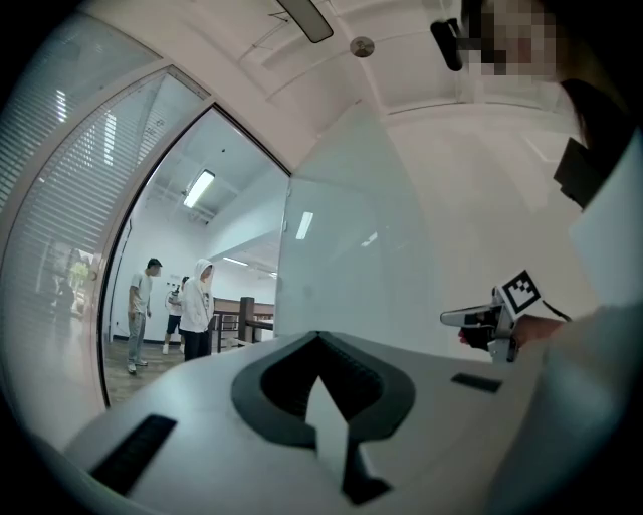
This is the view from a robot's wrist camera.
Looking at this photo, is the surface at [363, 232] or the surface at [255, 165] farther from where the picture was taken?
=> My answer is the surface at [255, 165].
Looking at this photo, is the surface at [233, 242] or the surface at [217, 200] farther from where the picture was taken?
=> My answer is the surface at [217, 200].
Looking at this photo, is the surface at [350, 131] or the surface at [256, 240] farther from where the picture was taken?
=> My answer is the surface at [256, 240].
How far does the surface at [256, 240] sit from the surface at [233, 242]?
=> Best guess: 0.61 m.
